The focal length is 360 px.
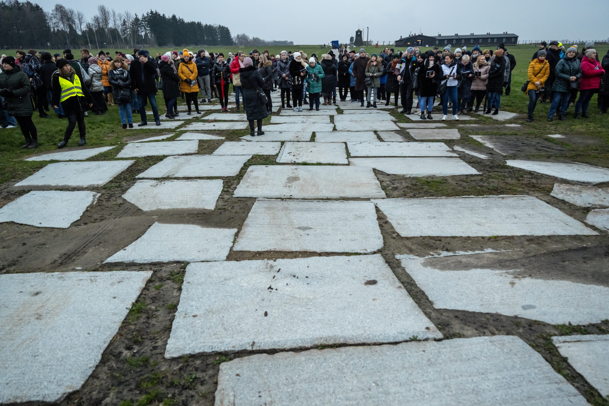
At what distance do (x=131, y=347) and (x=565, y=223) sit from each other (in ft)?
12.9

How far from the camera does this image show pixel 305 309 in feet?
7.81

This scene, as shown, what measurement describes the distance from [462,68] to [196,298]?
9439mm

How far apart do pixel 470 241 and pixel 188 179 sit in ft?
12.0

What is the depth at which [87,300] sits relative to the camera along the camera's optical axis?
250 centimetres

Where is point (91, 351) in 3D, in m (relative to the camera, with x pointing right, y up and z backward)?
(-1.22, -0.86, -2.07)

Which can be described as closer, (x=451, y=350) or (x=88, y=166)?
(x=451, y=350)

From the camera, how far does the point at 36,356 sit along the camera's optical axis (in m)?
2.02

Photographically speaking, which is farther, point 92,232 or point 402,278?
point 92,232

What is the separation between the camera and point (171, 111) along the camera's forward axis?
1026 centimetres

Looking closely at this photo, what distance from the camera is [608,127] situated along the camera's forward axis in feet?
25.6

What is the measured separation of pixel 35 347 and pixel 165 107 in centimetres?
1152

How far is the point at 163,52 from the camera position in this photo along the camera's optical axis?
191ft

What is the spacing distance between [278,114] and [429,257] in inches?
338

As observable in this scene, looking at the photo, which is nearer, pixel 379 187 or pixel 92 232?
pixel 92 232

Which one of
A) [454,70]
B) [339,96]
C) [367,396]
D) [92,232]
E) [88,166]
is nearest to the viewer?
[367,396]

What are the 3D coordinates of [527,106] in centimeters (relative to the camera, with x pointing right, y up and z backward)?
(666, 289, -1073)

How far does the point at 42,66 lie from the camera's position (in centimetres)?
826

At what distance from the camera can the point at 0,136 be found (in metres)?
7.52

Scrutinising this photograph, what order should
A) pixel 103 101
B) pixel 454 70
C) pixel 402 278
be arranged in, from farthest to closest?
pixel 103 101
pixel 454 70
pixel 402 278

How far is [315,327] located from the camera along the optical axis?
2211 millimetres

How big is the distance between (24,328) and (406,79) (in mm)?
10225

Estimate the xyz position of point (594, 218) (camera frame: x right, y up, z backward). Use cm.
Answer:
(296, -16, -367)
